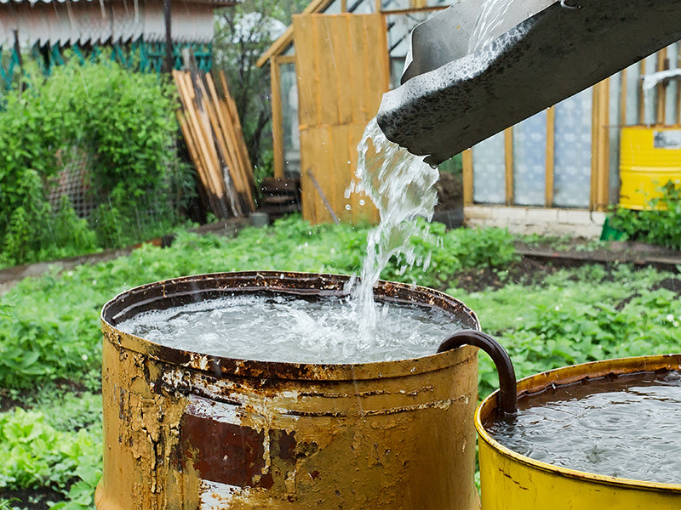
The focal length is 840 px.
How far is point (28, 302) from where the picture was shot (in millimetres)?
6811

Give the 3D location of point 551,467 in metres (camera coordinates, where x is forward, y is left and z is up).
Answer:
(1.88, -0.46, -0.47)

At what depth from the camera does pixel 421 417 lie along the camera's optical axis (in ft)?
7.72

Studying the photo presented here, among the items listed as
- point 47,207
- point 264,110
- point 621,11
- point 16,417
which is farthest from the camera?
point 264,110

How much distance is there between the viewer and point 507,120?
7.45 ft

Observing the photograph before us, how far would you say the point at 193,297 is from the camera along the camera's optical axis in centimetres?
353

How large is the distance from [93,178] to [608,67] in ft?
29.7

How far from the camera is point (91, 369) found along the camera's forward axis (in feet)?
18.5

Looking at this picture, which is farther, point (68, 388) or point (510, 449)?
point (68, 388)

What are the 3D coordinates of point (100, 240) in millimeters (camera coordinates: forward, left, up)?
(10150, 2925, 181)

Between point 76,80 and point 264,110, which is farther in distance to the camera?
point 264,110

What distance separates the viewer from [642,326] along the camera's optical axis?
540 centimetres

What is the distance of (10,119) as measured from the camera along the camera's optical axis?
892 centimetres

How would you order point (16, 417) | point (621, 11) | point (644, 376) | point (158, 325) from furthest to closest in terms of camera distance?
point (16, 417)
point (158, 325)
point (644, 376)
point (621, 11)

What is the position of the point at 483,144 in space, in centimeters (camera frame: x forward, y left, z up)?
(1039, -175, 136)

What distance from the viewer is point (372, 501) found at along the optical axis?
2341 millimetres

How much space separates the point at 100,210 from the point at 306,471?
28.0 ft

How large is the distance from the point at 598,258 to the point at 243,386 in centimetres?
699

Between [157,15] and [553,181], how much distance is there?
20.8 feet

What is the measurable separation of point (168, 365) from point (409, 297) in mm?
1232

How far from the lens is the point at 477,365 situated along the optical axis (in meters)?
2.60

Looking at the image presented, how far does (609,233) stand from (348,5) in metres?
4.48

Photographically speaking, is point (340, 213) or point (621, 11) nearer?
point (621, 11)
